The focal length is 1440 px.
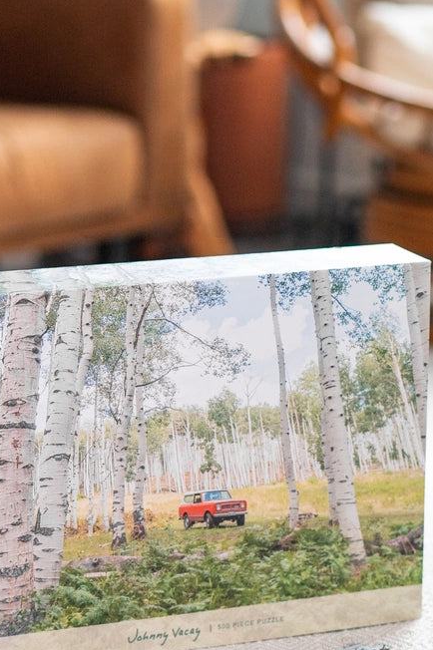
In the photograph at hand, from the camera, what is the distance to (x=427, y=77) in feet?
9.38

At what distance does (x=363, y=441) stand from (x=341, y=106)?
178 centimetres

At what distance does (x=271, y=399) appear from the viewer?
3.70 ft

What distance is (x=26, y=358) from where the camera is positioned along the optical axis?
1.05m

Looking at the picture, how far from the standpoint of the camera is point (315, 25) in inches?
125

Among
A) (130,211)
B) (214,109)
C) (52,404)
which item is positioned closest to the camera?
(52,404)

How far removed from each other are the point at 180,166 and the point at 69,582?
6.39 ft

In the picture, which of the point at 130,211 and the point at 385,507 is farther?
the point at 130,211

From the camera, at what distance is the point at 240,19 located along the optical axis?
14.2ft

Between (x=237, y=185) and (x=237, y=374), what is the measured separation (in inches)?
110

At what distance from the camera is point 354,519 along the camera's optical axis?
117 centimetres

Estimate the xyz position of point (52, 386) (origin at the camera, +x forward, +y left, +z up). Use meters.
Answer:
(1.07, 0.12, -0.05)

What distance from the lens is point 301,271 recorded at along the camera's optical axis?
3.64 ft

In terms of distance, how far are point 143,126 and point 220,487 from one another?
1845mm

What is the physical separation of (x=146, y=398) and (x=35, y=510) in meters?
0.12

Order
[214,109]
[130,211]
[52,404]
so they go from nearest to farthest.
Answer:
[52,404], [130,211], [214,109]

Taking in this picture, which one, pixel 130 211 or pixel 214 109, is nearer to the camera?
pixel 130 211

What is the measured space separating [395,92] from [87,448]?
70.2 inches

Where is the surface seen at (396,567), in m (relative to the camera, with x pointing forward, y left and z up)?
(1.20, -0.15, -0.20)

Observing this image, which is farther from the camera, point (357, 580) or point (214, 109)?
point (214, 109)

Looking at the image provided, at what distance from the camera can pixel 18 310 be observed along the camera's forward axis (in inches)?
41.0

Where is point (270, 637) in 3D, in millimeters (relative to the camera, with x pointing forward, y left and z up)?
(1181, -44, -251)

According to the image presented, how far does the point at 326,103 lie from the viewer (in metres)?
2.87
